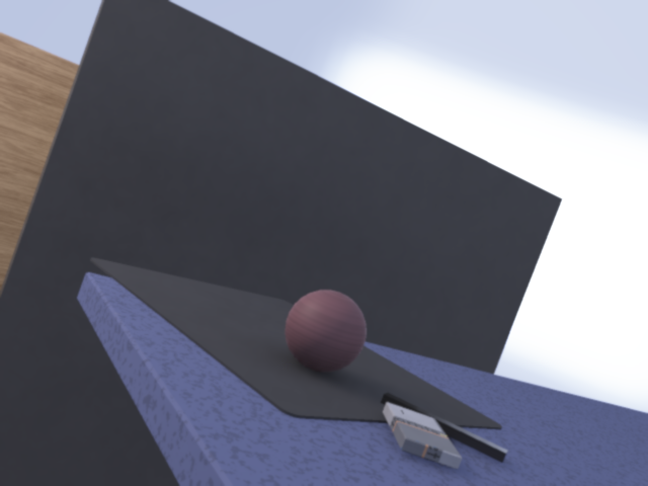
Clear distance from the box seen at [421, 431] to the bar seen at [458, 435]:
0.2 in
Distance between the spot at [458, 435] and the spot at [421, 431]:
2.3 in
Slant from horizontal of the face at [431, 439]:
0 degrees
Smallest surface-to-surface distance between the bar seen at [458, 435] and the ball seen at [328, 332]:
1.4 in
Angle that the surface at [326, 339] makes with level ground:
89 degrees
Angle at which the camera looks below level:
3 degrees
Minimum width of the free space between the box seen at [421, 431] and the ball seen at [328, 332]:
1.9 in
